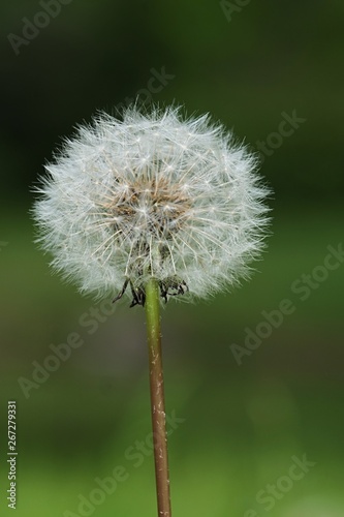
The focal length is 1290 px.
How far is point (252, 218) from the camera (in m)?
0.258
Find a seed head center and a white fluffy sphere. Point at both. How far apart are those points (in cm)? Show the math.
Seed head center: at (148, 207), depth: about 23.9 cm
White fluffy sphere: at (152, 205), depth: about 24.0 cm
Gap in the image plane: about 0.1 cm
Depth gap = 24.0 - 23.9 = 0.1 cm
Distance = sqrt(gap in the image plane^2 + depth gap^2) = sqrt(0.1^2 + 0.1^2) = 0.1 cm
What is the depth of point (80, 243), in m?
0.253
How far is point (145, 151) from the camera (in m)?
0.248
